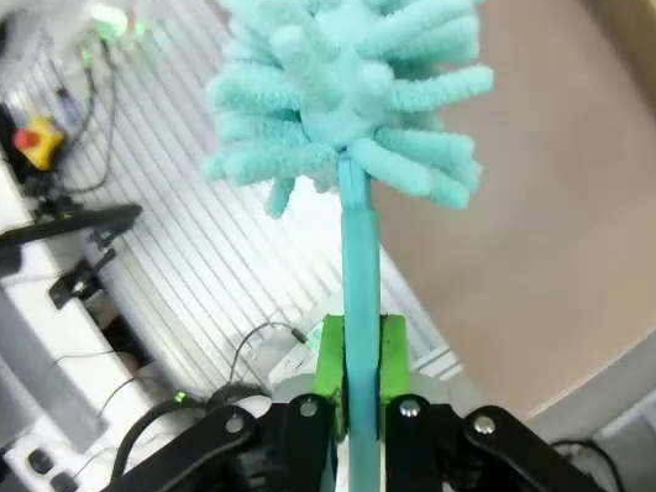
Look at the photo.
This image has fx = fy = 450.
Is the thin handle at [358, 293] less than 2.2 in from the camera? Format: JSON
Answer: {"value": false}
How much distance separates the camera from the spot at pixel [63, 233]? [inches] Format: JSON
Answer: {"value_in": 19.2}
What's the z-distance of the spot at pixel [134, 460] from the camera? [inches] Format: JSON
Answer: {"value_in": 29.8}
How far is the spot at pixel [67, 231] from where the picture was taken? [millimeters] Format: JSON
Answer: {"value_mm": 494}
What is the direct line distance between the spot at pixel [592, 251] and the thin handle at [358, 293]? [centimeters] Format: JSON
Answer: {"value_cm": 52.7}
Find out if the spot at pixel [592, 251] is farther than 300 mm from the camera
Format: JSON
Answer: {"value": true}
